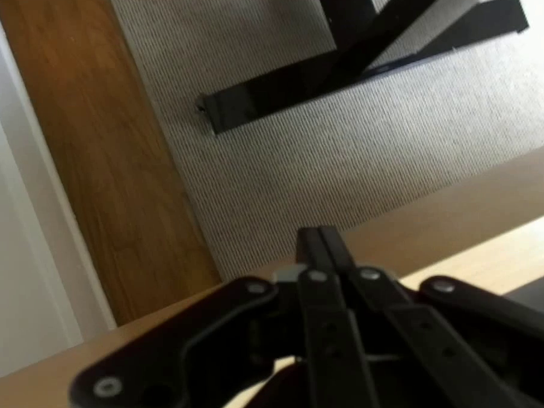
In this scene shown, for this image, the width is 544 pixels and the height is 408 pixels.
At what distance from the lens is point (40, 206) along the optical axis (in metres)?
0.72

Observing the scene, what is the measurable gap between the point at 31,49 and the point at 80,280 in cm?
48.0

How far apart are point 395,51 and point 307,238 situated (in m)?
0.65

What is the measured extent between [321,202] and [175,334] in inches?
32.70

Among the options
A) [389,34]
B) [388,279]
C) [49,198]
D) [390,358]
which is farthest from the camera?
[49,198]

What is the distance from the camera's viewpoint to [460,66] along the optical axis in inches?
38.41

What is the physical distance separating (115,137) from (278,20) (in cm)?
40.8

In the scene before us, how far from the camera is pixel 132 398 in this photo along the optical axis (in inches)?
3.19

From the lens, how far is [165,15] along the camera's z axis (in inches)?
34.95

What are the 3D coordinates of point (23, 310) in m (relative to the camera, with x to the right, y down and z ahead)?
(-0.331, 0.142, 0.560)

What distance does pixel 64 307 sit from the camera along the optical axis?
0.68m

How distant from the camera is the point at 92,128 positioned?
0.86m

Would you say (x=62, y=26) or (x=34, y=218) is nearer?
(x=34, y=218)

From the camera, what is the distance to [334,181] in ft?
3.03

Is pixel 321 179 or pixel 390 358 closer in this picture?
pixel 390 358

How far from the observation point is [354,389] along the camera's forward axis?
3.00 inches

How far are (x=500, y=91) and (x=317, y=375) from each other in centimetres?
106.0

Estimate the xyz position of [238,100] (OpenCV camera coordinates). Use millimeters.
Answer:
(-61, -186, 793)

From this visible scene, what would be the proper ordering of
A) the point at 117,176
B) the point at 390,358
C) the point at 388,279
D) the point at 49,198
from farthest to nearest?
the point at 117,176, the point at 49,198, the point at 388,279, the point at 390,358

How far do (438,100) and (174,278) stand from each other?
2.180 feet

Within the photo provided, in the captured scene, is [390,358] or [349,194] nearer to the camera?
[390,358]

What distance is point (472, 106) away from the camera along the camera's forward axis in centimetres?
97.7

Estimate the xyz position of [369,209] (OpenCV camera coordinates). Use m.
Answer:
(0.199, 0.012, 0.935)
